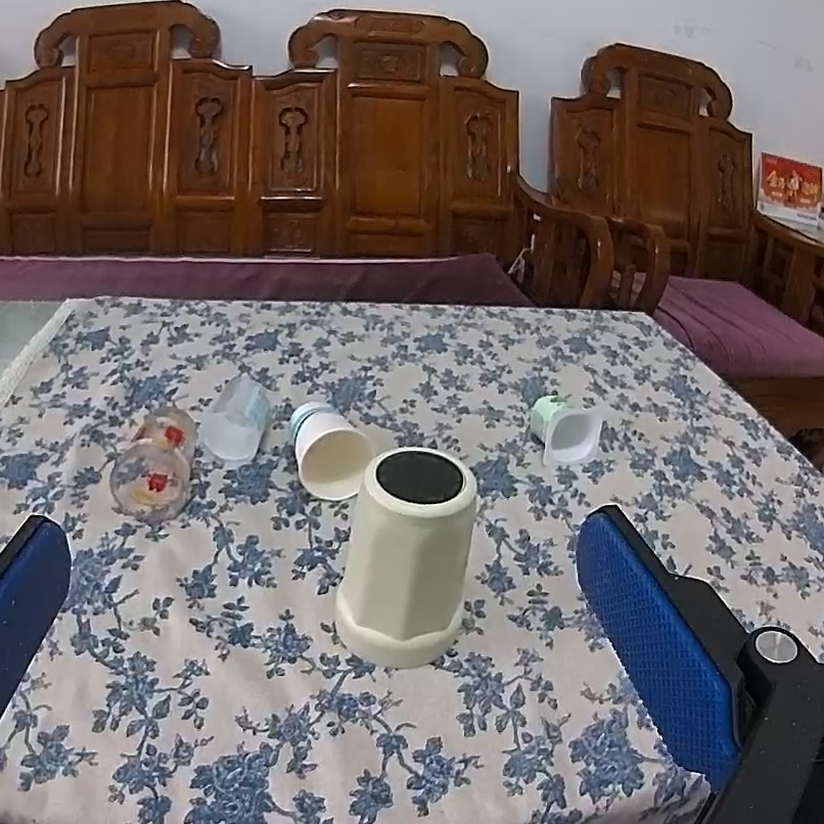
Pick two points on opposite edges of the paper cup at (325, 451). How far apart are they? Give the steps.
Real size ≈ 6.6 cm
Edge pixels: (296, 458), (369, 441)
Size in pixels = √((369 − 296)² + (458 − 441)²) = 75 px
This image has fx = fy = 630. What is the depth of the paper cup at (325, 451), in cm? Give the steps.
Depth = focal length × real size / size in pixels = 630 × 6.6 / 75 = 55.4 cm
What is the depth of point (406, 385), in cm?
76.1
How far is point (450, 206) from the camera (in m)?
1.60
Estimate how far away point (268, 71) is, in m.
1.57
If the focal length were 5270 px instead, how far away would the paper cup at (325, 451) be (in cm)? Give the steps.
Depth = focal length × real size / size in pixels = 5270 × 6.6 / 75 = 463.8 cm
